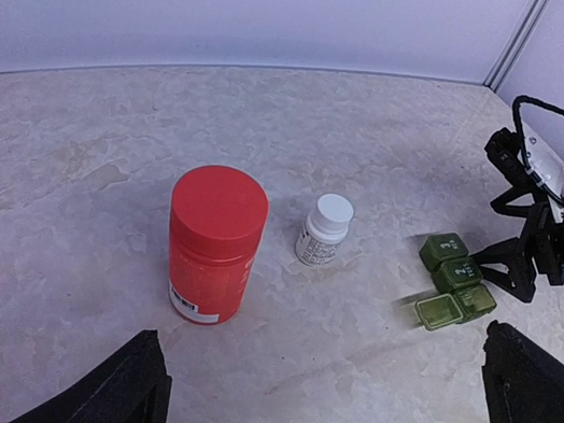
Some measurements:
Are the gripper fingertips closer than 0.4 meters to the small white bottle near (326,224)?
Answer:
Yep.
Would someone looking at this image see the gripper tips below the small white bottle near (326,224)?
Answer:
Yep.
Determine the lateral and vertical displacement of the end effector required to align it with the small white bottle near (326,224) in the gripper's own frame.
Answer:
0.005 meters to the right; 0.074 meters down.
